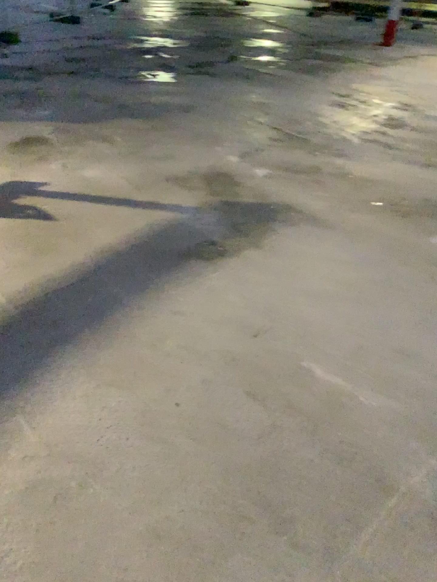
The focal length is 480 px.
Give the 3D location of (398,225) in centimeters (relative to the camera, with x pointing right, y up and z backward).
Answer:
(118, 39, -315)

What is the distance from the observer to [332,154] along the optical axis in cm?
424

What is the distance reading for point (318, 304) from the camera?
2320 millimetres

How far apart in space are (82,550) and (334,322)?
138 centimetres

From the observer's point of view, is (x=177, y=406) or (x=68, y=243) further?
(x=68, y=243)

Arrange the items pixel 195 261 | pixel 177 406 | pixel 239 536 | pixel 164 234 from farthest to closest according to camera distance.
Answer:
pixel 164 234, pixel 195 261, pixel 177 406, pixel 239 536

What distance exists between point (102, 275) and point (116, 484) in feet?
3.86

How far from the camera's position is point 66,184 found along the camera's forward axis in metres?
3.31

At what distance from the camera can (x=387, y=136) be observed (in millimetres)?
4746

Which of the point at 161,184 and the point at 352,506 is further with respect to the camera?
the point at 161,184

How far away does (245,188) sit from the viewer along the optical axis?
3.48 m

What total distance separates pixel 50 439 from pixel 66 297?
2.62 feet

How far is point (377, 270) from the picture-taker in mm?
2645

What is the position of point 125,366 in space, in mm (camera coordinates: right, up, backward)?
(-364, -321, -1895)

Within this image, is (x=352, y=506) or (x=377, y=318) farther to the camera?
(x=377, y=318)

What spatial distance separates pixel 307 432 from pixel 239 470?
292 millimetres

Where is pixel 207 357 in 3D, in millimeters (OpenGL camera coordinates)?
(-43, -295, -1958)

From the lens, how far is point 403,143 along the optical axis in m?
4.59

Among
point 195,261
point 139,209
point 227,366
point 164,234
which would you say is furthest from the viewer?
point 139,209

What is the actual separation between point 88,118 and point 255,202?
7.59 ft

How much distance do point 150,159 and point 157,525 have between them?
2992 mm

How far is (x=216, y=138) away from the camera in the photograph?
173 inches

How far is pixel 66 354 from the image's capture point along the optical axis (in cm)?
193
